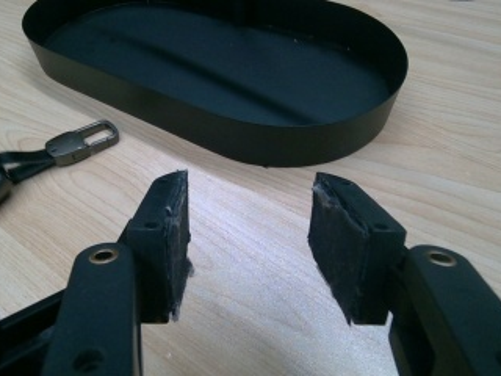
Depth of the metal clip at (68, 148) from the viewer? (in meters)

0.197 m

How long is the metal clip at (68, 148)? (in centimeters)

4.2 cm

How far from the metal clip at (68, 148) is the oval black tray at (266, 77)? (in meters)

0.144 m

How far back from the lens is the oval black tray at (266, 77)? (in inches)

9.7 in

